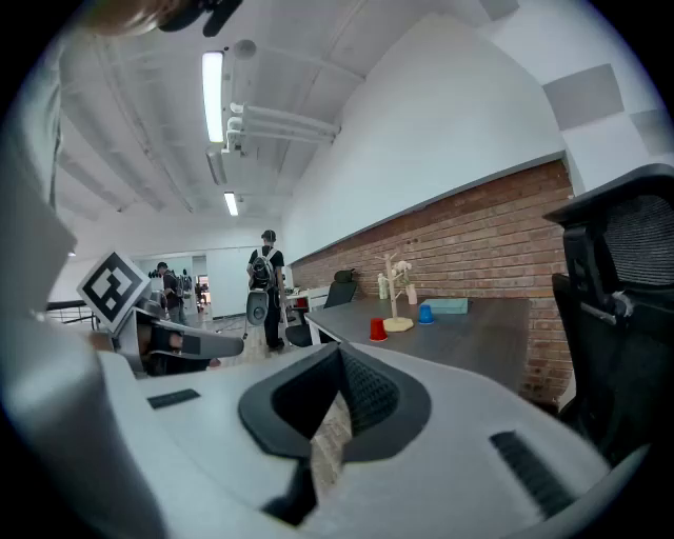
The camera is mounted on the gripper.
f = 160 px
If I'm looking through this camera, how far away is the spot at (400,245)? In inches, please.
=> 52.1 in
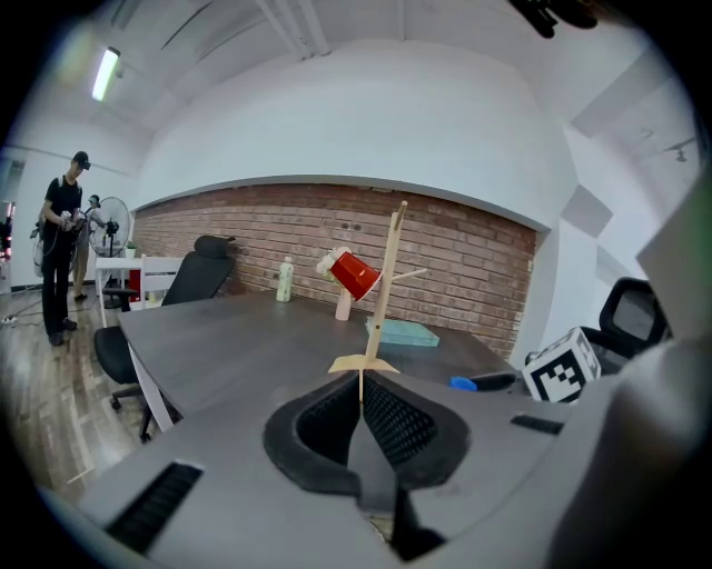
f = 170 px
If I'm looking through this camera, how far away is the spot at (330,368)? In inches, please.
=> 13.2 in
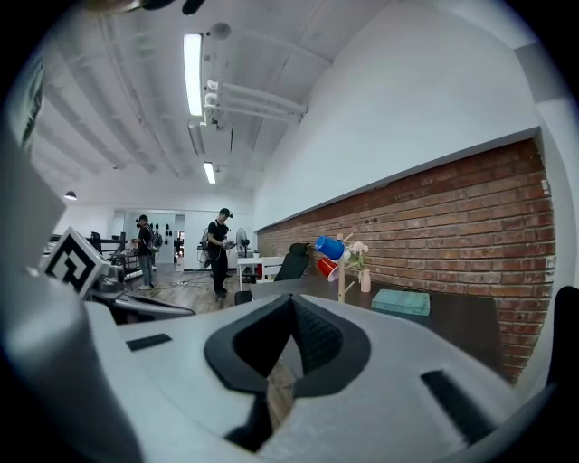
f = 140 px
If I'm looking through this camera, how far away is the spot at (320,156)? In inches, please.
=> 51.5 in
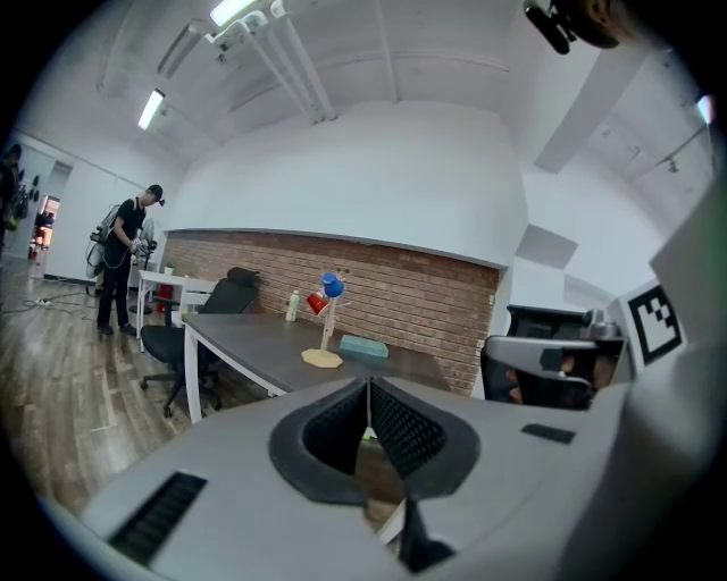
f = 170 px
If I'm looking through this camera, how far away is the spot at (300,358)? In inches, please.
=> 23.8 in
